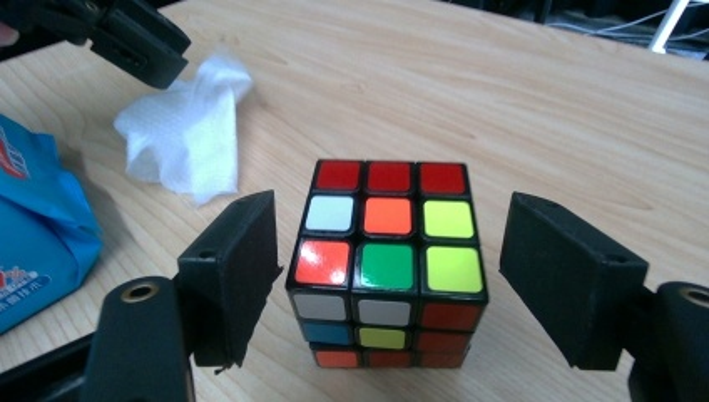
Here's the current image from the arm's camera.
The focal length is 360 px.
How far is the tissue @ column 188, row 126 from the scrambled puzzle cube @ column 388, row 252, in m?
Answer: Approximately 0.182 m.
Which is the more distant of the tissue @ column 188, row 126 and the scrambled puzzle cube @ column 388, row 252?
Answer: The tissue is the more distant one.
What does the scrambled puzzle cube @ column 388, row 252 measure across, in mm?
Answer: Approximately 49 mm.
